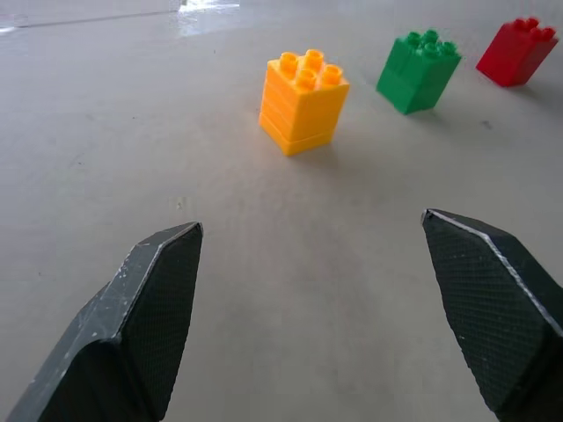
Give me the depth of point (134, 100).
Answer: Around 18.8 centimetres
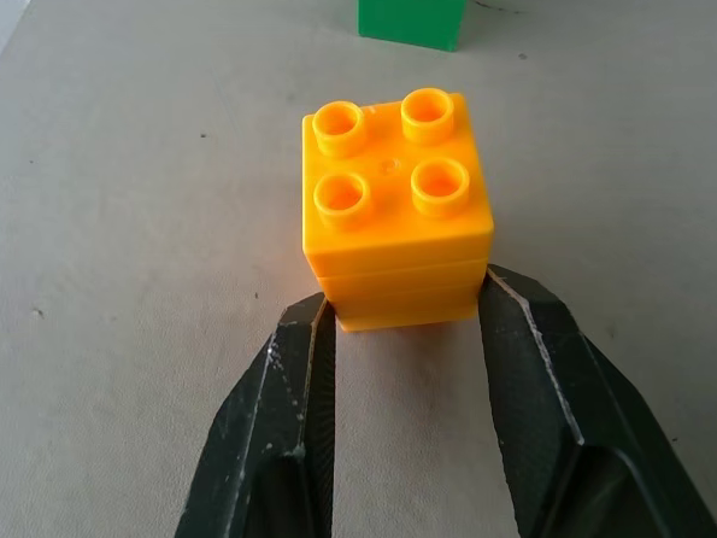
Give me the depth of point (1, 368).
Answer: Around 11.3 centimetres
